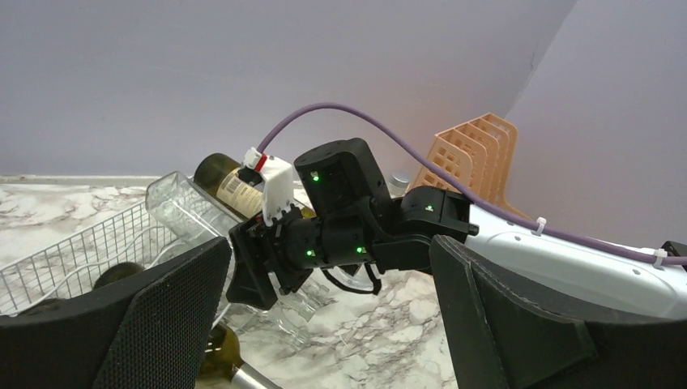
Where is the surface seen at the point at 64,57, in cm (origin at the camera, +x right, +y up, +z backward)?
(-45.6, 22.9, -56.1)

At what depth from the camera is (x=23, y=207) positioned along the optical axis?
0.591 meters

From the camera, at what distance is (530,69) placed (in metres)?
0.921

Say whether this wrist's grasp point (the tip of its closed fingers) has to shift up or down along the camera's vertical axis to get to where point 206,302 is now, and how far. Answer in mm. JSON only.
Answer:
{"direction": "down", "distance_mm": 18}

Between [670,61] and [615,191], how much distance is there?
27.0 centimetres

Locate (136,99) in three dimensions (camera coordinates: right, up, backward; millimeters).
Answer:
(-385, 183, -638)

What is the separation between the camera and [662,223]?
2.278 ft

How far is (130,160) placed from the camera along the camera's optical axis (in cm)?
70.8

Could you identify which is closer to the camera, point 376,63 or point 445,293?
point 445,293

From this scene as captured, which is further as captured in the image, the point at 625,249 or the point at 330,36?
the point at 330,36

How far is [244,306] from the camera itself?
1.863 feet

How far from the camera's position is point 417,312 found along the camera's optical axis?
66.7 cm

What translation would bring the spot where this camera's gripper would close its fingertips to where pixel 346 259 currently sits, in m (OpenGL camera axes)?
(0.007, -0.042, -0.201)

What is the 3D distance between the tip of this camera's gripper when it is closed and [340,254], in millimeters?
201

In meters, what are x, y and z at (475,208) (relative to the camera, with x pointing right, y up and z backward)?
(0.120, -0.009, -0.326)

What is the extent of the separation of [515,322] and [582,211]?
0.914 m

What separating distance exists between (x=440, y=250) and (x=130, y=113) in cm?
70.0

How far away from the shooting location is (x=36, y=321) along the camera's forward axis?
6.1 cm

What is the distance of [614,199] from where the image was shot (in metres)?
0.767

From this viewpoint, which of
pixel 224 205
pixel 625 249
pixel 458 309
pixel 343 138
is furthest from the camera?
pixel 343 138

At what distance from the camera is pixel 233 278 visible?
41.2 centimetres

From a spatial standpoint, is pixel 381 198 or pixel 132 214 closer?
pixel 381 198

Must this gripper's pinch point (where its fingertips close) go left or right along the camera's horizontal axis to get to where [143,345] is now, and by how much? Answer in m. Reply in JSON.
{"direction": "left", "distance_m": 0.042}

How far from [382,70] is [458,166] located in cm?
28.9

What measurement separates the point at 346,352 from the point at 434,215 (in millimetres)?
351

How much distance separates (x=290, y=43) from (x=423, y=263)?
1.765 ft

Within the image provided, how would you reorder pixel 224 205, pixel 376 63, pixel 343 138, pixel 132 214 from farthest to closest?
pixel 343 138
pixel 376 63
pixel 132 214
pixel 224 205
